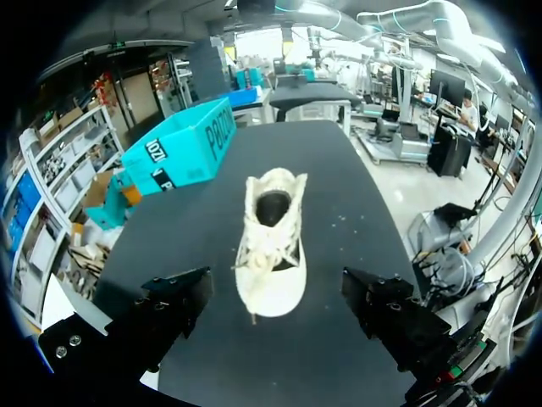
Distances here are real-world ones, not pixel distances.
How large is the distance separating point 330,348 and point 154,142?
1.791 ft

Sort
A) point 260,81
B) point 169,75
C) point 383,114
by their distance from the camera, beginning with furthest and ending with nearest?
point 169,75, point 383,114, point 260,81

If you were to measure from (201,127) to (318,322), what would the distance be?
18.28 inches

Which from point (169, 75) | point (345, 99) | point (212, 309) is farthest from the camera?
point (169, 75)

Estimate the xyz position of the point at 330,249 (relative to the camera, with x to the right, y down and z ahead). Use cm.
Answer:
(8.6, 6.5, 27.0)

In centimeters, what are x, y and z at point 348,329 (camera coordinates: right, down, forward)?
(9.4, 15.7, 18.0)

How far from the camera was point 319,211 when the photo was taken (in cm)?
32.9

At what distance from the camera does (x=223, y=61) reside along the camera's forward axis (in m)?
1.250

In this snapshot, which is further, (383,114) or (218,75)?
(383,114)

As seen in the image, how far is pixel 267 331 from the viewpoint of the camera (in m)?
0.195

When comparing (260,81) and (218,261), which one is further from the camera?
(260,81)

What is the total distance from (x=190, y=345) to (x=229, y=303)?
3.75 inches

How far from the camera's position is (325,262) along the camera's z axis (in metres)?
0.257

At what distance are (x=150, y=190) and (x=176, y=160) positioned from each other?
0.531ft

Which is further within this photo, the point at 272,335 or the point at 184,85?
the point at 184,85

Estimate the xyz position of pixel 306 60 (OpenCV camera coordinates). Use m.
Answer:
(0.270, -1.295, 1.158)

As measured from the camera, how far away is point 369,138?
1.895m

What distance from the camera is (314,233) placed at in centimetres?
29.7

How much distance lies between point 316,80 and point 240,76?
1.327 metres

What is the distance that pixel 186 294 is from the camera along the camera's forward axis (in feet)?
0.221

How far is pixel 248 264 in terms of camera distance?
208 millimetres

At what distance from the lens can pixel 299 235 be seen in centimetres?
23.1

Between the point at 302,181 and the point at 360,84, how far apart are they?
495.9cm
